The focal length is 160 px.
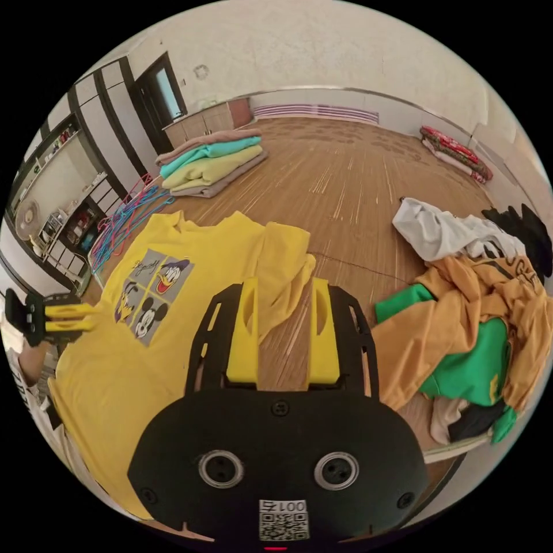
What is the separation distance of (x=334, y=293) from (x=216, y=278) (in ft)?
0.810

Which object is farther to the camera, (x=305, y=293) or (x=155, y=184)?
(x=155, y=184)

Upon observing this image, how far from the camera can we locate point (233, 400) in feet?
0.151

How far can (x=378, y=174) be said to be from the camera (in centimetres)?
45.6

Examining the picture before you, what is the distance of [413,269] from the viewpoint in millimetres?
264

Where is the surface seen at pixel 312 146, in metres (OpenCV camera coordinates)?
(0.180, -0.685, 0.644)

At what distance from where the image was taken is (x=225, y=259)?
31.8 centimetres

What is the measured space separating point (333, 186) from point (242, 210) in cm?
28.2

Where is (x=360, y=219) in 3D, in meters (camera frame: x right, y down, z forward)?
(0.203, -0.148, 0.345)

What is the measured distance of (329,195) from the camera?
40.5 cm

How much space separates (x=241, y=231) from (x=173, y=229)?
0.742 feet

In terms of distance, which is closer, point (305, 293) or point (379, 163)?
point (305, 293)

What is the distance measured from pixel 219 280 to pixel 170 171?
1.719ft

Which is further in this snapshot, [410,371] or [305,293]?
[305,293]

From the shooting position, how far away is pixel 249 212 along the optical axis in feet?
1.313

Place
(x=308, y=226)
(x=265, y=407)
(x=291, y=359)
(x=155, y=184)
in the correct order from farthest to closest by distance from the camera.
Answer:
1. (x=155, y=184)
2. (x=308, y=226)
3. (x=291, y=359)
4. (x=265, y=407)

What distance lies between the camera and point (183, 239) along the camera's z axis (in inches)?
14.53

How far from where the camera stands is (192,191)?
472 mm

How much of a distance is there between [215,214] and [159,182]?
2.385 feet

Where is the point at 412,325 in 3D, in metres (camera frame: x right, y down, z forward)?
(0.168, 0.055, 0.156)

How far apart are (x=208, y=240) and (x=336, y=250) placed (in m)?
0.283

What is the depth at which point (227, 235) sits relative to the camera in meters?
0.354

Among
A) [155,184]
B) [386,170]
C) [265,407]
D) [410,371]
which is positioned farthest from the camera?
[155,184]
